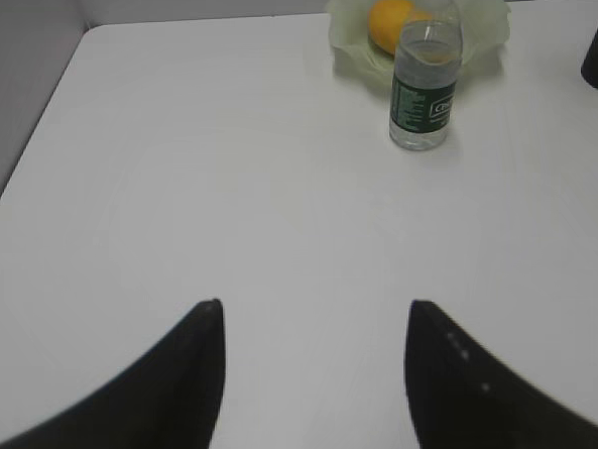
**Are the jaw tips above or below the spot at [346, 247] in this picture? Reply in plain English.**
The jaw tips appear below the spot at [346, 247] in the picture.

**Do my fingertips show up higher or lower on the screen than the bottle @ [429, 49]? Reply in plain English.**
The fingertips are lower in the photo.

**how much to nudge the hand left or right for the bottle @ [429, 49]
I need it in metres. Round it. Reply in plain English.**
The lateral shift required before the jaws line up with the bottle @ [429, 49] is 0.10 m right.

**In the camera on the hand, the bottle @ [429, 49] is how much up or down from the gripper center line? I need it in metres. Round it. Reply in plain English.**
The vertical component of the bottle @ [429, 49]'s offset from the gripper axis, in the wrist image, is 0.04 m up.

